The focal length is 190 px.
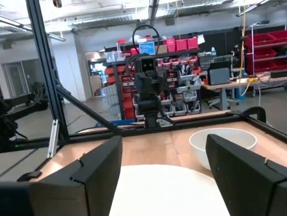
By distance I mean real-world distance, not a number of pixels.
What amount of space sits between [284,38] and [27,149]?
4.49 meters

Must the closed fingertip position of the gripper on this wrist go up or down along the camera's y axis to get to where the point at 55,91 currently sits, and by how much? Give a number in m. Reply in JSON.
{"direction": "up", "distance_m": 0.080}

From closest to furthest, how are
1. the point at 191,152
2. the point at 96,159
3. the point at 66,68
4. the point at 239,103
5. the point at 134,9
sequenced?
the point at 96,159, the point at 191,152, the point at 239,103, the point at 134,9, the point at 66,68

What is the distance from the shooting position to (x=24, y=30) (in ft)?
14.81

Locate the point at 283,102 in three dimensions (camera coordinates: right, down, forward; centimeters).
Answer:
(264.1, -9.5, 357.4)

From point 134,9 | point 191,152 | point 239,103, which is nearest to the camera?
point 191,152

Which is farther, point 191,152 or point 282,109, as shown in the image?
point 282,109

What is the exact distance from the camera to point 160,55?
2.11 m

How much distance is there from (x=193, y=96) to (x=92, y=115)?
1.68 metres

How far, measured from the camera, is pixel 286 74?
7.198ft

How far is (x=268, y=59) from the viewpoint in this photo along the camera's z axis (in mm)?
3641

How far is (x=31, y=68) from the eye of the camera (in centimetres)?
481.5

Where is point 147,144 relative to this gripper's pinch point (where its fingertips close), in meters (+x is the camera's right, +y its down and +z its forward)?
(0.004, 0.104, 0.536)

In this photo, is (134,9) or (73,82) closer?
(134,9)

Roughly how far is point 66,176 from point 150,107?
2.244ft

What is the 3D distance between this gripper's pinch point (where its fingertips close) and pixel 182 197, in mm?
308

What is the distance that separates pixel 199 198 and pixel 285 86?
5306 mm

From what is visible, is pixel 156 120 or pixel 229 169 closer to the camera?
pixel 229 169

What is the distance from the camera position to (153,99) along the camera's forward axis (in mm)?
727

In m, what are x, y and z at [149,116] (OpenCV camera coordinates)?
(0.025, 0.032, 0.756)

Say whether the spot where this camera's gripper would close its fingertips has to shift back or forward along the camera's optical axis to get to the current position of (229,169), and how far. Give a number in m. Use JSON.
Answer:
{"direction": "back", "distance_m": 0.028}

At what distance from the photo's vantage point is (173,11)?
4.47m

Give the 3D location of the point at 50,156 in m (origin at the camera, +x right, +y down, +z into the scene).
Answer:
(-0.320, 0.165, 0.657)

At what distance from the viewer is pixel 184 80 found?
219.7 cm

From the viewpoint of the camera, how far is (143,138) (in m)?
0.71

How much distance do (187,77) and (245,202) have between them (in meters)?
2.16

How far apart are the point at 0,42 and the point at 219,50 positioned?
5154mm
